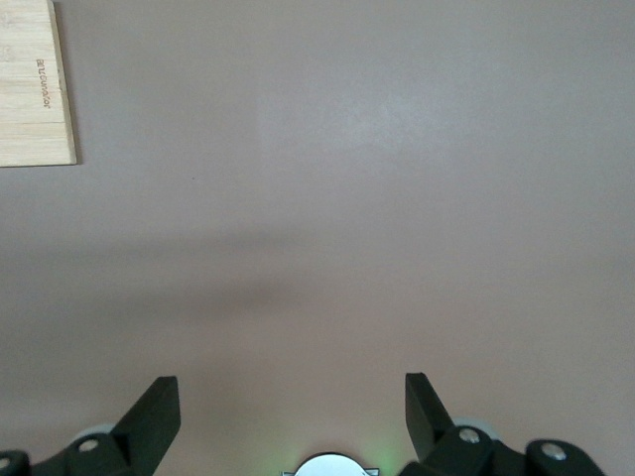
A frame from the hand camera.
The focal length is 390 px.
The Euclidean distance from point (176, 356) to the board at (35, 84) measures 486 millimetres.
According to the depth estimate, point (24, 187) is 622 millimetres from the camera.
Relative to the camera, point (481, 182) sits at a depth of 624 millimetres.
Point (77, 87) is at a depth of 594 millimetres.
